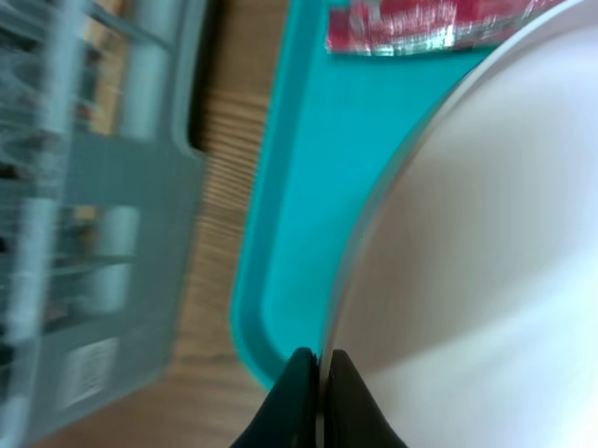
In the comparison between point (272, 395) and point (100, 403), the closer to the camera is point (272, 395).
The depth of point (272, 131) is 9.4 in.
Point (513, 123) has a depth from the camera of 4.2 in.
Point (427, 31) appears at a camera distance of 7.7 in.
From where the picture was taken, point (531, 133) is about 4.3 in away.
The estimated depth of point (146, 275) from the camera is 9.6 in.
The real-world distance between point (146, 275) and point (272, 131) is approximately 4.5 in.
